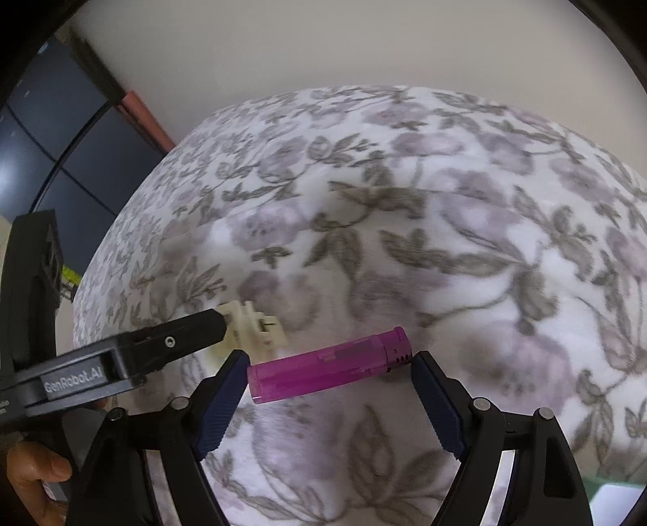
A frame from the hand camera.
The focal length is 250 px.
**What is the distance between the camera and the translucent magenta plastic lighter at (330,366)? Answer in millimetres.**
about 110 millimetres

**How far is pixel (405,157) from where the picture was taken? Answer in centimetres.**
about 19 centimetres

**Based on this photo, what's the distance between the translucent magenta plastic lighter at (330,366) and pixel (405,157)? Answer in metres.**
about 0.18 metres

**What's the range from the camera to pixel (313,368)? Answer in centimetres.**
about 11 centimetres

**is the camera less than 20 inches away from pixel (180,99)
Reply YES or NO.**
NO

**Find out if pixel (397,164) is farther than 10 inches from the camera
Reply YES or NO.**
NO

